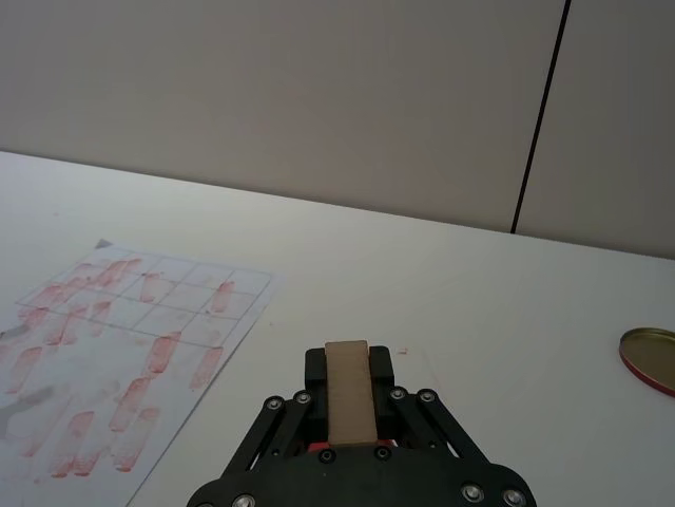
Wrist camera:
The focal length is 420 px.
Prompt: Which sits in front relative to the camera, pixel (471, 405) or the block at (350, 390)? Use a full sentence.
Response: Looking at pixel (471, 405) and the block at (350, 390), the camera sits closer to the block at (350, 390).

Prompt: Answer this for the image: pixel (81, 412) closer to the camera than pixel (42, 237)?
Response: yep

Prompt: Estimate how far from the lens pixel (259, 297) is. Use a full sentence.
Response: The distance between the camera and pixel (259, 297) comes out to 35.3 centimetres.

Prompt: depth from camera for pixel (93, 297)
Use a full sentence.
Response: The range from the camera to pixel (93, 297) is 34.9 centimetres.

